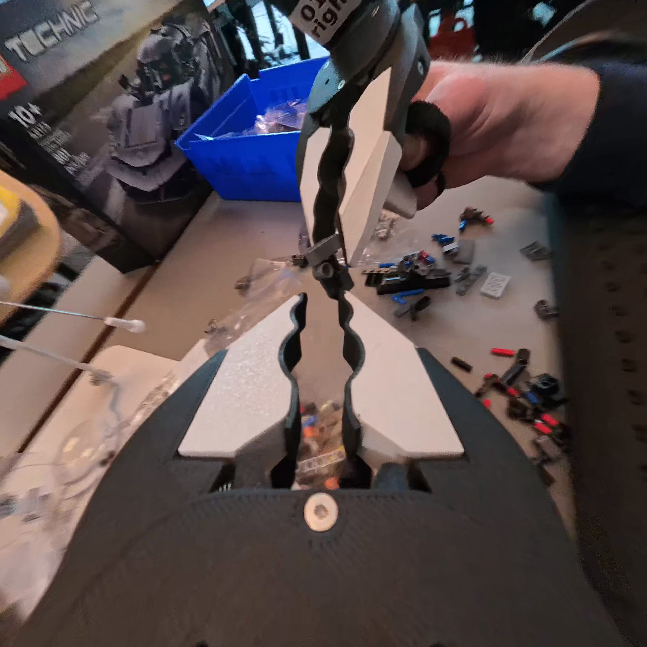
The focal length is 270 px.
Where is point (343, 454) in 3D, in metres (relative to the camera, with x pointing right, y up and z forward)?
(0.014, -0.094, 0.195)

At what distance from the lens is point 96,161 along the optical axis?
1.115 feet

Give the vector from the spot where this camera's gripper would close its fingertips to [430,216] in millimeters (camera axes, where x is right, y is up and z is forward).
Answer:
(129, 113, 174)

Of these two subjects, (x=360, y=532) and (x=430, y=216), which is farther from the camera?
(x=430, y=216)

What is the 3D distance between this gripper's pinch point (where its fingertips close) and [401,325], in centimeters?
13.6

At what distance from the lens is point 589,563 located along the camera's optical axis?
146 mm

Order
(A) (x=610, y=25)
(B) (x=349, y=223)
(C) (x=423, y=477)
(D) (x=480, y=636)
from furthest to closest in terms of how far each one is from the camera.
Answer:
(A) (x=610, y=25)
(B) (x=349, y=223)
(C) (x=423, y=477)
(D) (x=480, y=636)

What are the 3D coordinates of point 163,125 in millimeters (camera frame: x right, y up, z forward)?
(-239, 296, 406)

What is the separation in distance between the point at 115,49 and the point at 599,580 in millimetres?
653

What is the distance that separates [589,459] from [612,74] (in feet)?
0.836

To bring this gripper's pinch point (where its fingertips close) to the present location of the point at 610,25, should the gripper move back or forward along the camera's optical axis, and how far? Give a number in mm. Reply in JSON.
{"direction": "forward", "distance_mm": 118}

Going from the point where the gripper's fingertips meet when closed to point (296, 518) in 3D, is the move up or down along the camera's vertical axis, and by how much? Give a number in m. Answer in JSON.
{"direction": "down", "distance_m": 0.050}

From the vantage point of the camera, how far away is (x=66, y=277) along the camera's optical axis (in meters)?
1.588

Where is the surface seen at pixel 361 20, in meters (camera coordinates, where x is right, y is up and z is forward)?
(0.023, 0.185, 0.165)

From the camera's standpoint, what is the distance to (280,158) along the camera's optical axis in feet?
1.148

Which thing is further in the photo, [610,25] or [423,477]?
[610,25]

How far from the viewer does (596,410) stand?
172mm

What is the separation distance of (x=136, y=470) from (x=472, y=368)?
229 mm

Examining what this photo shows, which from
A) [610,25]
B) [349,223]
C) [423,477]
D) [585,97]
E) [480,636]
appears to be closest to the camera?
[480,636]

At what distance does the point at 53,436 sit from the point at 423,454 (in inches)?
16.43

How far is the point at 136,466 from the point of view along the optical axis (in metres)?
0.060

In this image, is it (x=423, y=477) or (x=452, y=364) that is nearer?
(x=423, y=477)

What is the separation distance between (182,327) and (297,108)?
40.2 centimetres

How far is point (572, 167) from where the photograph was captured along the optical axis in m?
0.216

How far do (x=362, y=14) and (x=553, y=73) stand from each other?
13.5 cm

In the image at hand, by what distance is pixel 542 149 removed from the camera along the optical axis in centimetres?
21.0

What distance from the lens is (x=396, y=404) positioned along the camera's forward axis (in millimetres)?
74
